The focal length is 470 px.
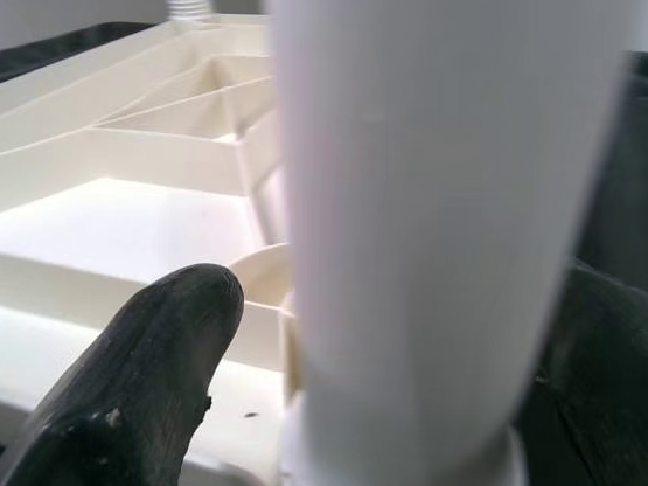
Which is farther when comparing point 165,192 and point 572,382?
point 165,192

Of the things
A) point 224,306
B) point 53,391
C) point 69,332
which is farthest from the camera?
point 69,332

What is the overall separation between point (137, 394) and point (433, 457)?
47mm

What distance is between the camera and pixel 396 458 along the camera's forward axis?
0.077 metres

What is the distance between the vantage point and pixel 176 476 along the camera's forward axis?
0.071 meters

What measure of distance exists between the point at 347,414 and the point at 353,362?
0.037ft

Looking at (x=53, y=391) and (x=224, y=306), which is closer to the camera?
(x=53, y=391)

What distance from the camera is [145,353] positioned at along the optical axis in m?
0.067

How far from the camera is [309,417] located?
0.290 ft

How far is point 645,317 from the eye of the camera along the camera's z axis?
2.69 inches

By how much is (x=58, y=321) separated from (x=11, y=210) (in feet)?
0.409

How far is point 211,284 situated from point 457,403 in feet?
0.153

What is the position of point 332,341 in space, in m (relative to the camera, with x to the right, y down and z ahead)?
(0.001, 0.015, 0.075)

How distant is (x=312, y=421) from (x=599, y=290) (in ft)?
0.178

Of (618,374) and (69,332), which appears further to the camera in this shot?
(69,332)

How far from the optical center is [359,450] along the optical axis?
80 millimetres

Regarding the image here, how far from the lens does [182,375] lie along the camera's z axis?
7.2 cm

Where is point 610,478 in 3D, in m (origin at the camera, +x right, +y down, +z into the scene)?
(0.041, 0.034, 0.068)

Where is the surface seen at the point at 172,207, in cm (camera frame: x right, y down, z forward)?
(-8.7, -2.1, 27.1)

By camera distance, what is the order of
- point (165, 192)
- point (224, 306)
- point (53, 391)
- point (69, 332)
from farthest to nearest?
point (165, 192)
point (69, 332)
point (224, 306)
point (53, 391)

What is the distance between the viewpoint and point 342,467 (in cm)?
8.4

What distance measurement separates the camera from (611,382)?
6.8cm
